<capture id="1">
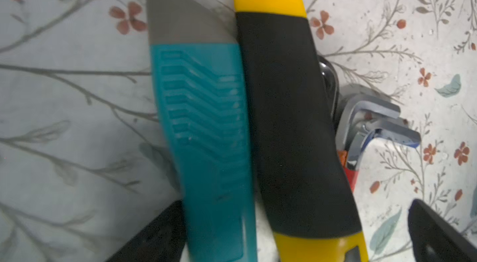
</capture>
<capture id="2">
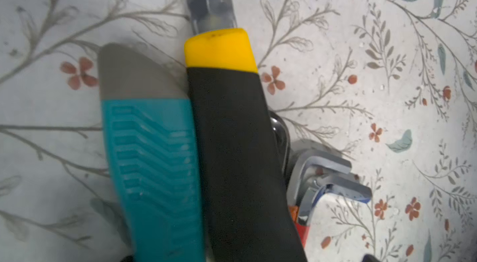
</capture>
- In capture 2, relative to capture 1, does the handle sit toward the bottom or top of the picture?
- Bottom
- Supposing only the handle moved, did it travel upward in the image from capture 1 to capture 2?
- No
